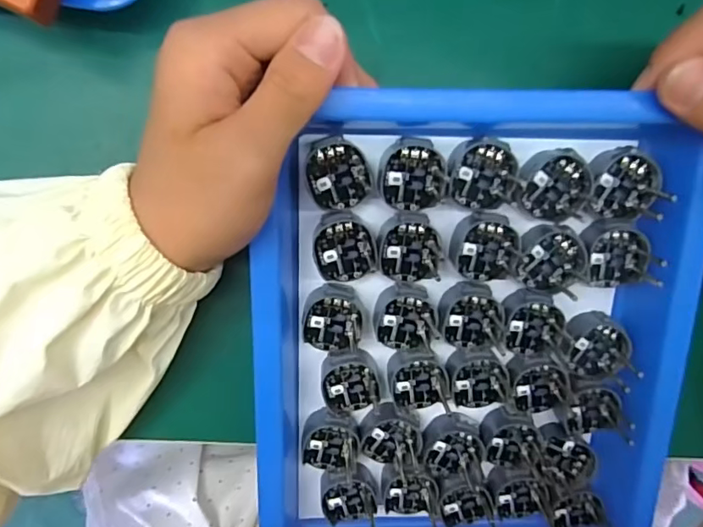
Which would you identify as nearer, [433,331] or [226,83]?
[226,83]

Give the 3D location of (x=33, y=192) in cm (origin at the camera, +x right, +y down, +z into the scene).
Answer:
(-11.9, -2.7, 19.2)

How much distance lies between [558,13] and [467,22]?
41mm

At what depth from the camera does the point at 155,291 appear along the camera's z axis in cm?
18.0

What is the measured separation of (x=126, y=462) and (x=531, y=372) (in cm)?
31.1

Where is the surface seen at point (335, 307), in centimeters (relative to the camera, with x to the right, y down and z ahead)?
(-0.7, 1.8, 21.8)

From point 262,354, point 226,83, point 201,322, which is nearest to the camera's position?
point 226,83

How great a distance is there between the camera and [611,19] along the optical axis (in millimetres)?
229

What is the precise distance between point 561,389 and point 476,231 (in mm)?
83

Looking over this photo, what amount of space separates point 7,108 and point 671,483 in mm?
516

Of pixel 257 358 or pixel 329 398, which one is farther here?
pixel 329 398

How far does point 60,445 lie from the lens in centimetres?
20.8

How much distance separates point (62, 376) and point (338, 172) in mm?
121

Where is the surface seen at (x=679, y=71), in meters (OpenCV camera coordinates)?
(0.108, -0.063, 0.171)

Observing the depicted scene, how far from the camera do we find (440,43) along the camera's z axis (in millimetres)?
233

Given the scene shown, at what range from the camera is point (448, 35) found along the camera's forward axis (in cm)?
23.3

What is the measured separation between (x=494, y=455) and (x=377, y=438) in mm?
55

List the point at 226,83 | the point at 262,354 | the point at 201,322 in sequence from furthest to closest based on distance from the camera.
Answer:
1. the point at 201,322
2. the point at 262,354
3. the point at 226,83

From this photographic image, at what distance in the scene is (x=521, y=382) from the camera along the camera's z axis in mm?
233

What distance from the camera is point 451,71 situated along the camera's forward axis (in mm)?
235

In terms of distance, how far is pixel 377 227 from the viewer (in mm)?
215

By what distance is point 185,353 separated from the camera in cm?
22.9

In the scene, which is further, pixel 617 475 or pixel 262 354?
pixel 617 475
